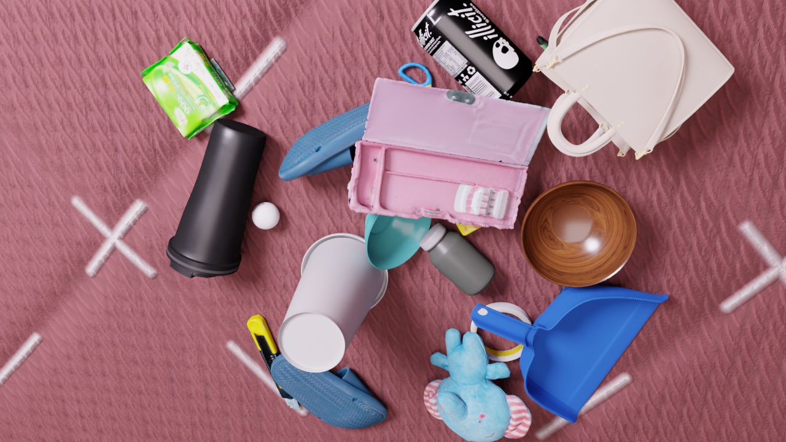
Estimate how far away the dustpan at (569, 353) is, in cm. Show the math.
Edges: (472, 310), (655, 310)
Physical size across the line of sight ≈ 26.4 cm
Apparent size = 655 - 472 = 183 px
Focal length ≈ 560 px
Distance from the camera = focal length * physical size / apparent size = 560 * 26.4 / 183 = 80.8 cm
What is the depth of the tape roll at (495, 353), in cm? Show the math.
Edges: (470, 323), (531, 323)
Physical size across the line of sight ≈ 9.3 cm
Apparent size = 531 - 470 = 61 px
Distance from the camera = focal length * physical size / apparent size = 560 * 9.3 / 61 = 85.4 cm
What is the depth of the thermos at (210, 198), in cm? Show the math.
Edges: (247, 124), (195, 276)
Physical size across the line of sight ≈ 23.1 cm
Apparent size = sqrt((247 - 195)^2 + (276 - 124)^2) = 161 px
Distance from the camera = focal length * physical size / apparent size = 560 * 23.1 / 161 = 80.3 cm
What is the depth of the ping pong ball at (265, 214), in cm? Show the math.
Edges: (251, 216), (280, 216)
Physical size across the line of sight ≈ 4.3 cm
Apparent size = 280 - 251 = 29 px
Distance from the camera = focal length * physical size / apparent size = 560 * 4.3 / 29 = 83.0 cm
